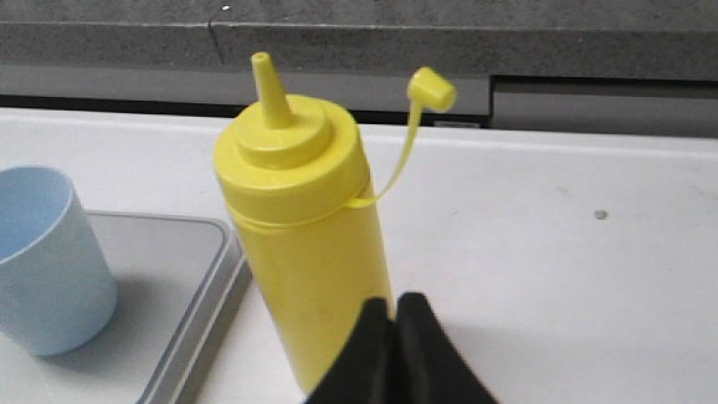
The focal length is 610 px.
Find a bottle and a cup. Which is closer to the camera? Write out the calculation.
Bottle: pixel (291, 162), depth: about 23.1 cm
Cup: pixel (59, 296), depth: about 30.5 cm
Depths: 23.1 < 30.5
Closer to the camera: bottle
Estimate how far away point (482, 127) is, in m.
0.523
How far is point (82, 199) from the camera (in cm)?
49.8
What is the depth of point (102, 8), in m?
0.545
